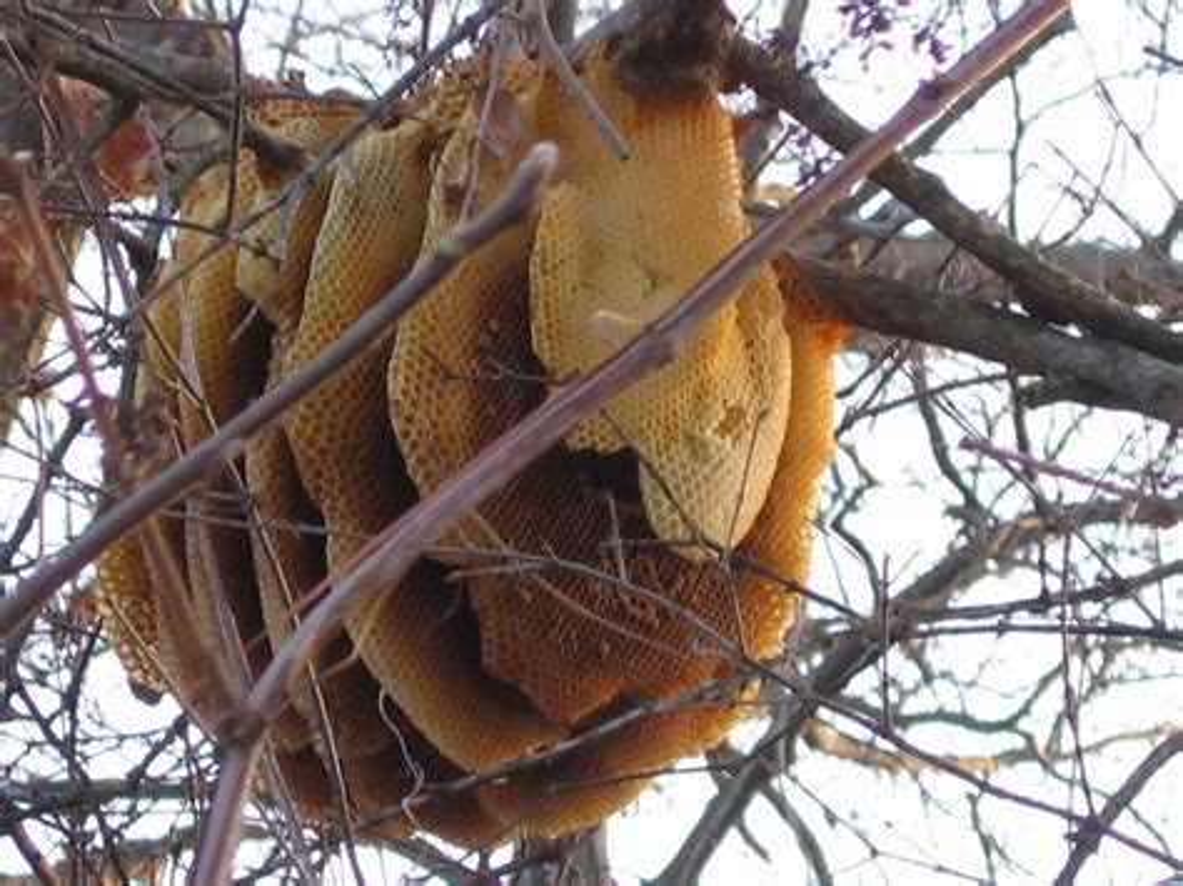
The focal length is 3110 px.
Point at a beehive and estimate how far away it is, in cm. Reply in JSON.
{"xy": [445, 393], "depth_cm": 128.4}
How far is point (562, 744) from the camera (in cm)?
135.9
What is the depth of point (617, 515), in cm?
132.2
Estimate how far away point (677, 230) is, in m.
1.301
